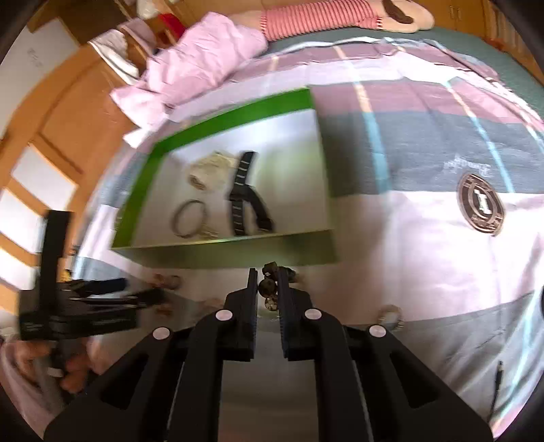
Euclidean distance the surface at <121, 334> to the surface at <301, 363> (centimetres):
28
the surface at <121, 334> observed depth (centimetres):
24
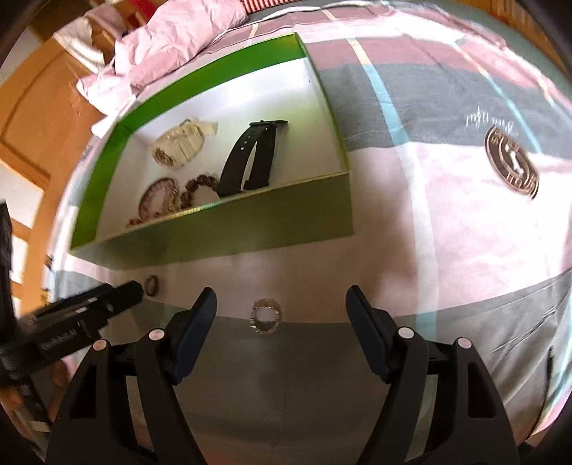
Euclidean distance the surface at <389, 333> to the surface at <381, 99> (centimetres):
22
the surface at <389, 333> observed depth (centimetres):
7
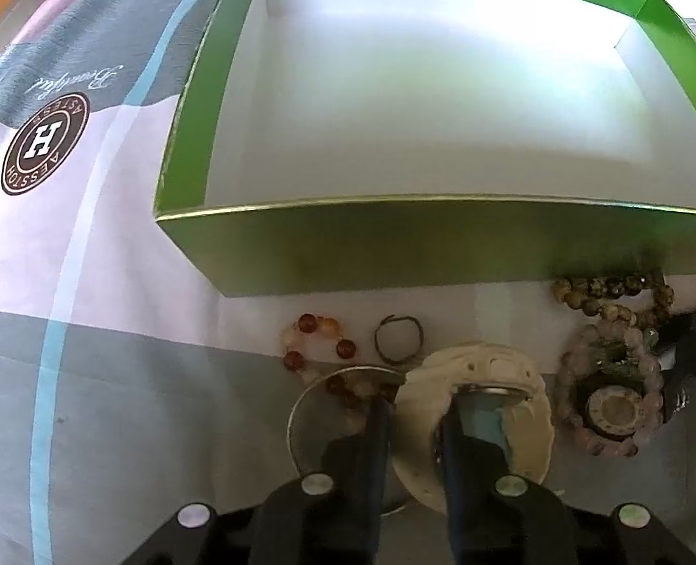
Euclidean distance the surface at <202, 364> to the surface at <145, 340> (centimetres):
3
the surface at <344, 531> observed depth (centimetres):
7
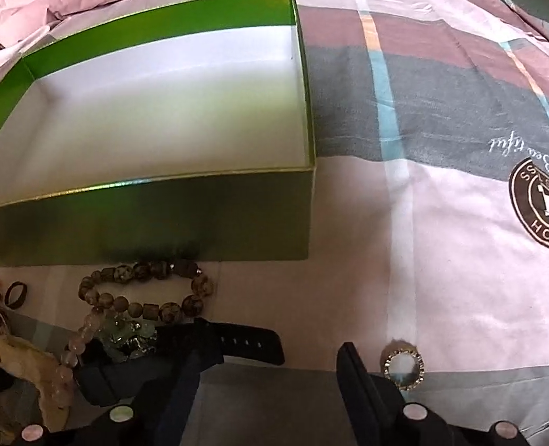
Euclidean distance the surface at <320, 50> to the surface at <382, 51> (centimetres):
6
the surface at <382, 51> observed depth (centimetres):
28
